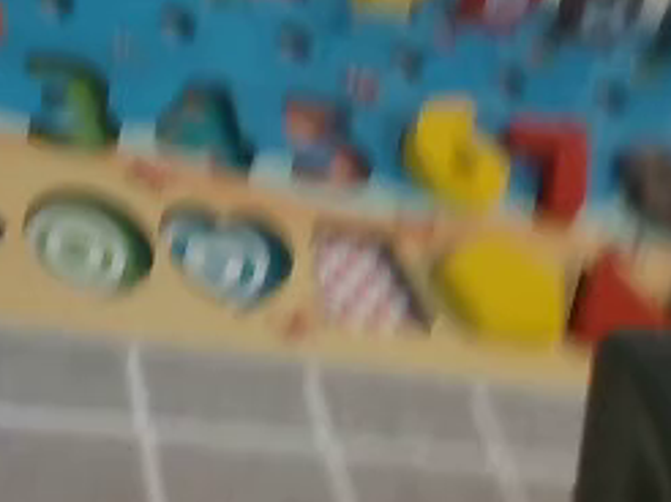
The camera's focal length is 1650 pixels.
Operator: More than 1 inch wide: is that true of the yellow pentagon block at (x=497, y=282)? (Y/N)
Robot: Y
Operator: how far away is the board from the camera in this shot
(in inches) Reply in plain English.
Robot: The depth of the board is 18.1 inches.
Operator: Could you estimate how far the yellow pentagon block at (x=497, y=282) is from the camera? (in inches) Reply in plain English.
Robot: The estimated depth of the yellow pentagon block at (x=497, y=282) from the camera is 18.1 inches.
